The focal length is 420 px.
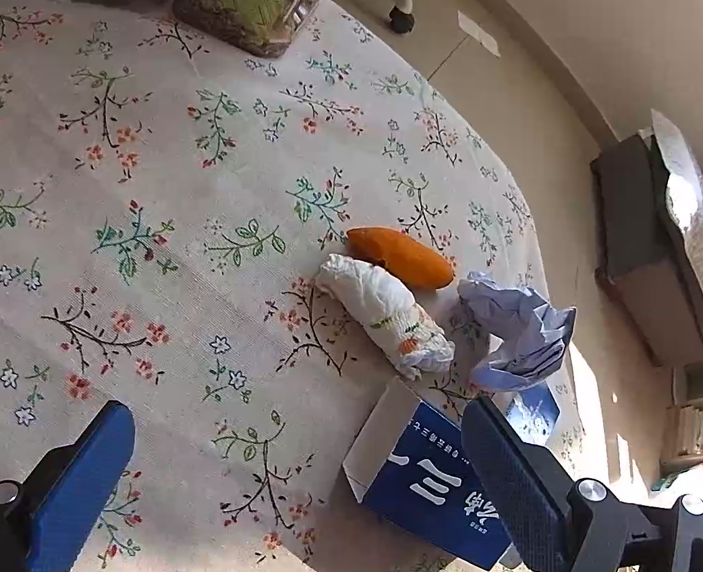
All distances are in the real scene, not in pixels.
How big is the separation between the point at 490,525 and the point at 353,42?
357mm

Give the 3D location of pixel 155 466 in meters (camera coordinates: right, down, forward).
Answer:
(-0.085, 0.081, 0.157)

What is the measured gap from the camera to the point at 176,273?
0.611ft

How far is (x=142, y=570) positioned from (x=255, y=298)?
0.479 ft

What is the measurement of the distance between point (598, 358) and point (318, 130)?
973 millimetres

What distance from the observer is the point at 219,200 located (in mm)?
208

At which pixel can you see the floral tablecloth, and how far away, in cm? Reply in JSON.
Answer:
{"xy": [37, 222], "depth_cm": 15.4}

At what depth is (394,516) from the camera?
17.2 centimetres

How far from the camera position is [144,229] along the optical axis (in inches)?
7.21

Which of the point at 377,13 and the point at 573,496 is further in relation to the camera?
the point at 377,13

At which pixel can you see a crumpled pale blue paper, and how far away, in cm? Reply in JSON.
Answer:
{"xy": [516, 337], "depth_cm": 23.5}

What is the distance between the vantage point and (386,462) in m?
0.17

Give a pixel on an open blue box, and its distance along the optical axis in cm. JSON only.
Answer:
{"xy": [432, 485], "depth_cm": 17.9}

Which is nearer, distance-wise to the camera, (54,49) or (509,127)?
(54,49)

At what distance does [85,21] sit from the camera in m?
0.19

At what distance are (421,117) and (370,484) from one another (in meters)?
0.27

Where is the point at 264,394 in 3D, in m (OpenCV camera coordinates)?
(-0.041, 0.053, 0.194)

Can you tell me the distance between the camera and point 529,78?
1203 mm

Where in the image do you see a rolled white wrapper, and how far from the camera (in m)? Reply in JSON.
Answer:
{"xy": [384, 317], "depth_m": 0.211}

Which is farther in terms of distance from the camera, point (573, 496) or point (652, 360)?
point (652, 360)

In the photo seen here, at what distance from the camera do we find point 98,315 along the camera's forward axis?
0.530ft
